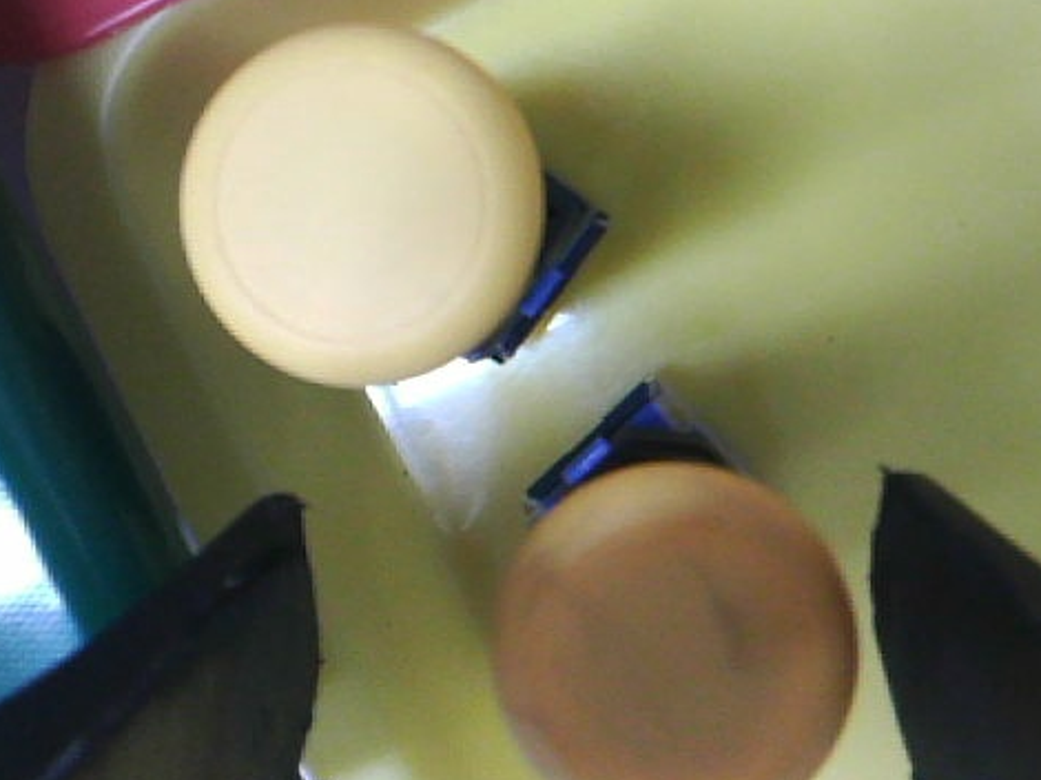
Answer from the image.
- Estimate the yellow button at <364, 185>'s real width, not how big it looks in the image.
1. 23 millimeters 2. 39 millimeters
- 2
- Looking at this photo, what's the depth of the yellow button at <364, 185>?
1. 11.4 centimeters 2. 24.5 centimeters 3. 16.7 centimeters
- 1
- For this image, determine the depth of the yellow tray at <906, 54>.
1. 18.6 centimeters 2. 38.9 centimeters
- 1
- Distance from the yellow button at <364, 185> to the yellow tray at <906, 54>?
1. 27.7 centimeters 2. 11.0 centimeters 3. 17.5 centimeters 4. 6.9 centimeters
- 2
